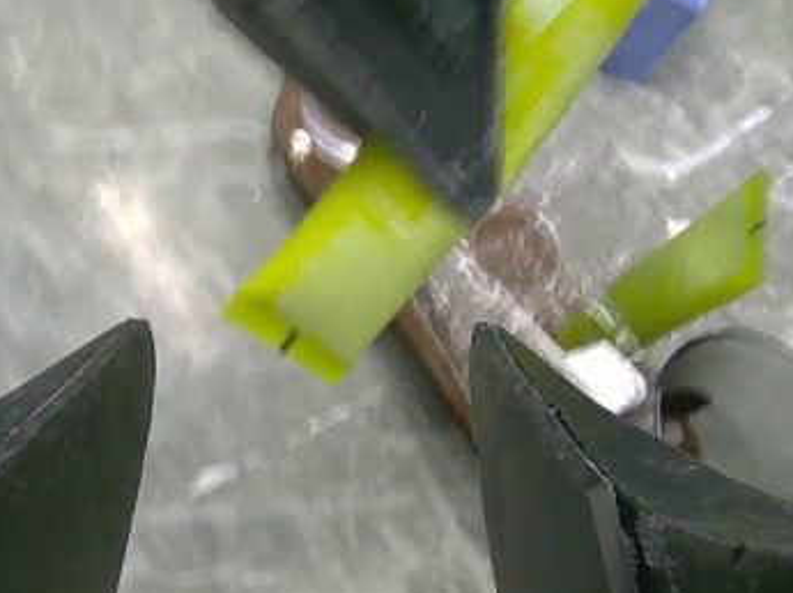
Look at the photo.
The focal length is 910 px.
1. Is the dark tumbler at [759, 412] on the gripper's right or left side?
Should be right.
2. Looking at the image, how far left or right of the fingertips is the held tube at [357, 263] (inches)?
About 0.4in right.
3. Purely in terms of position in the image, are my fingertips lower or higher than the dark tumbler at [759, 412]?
The fingertips are higher in the image.
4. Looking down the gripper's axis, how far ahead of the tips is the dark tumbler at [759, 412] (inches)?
About 3.8in along the axis.
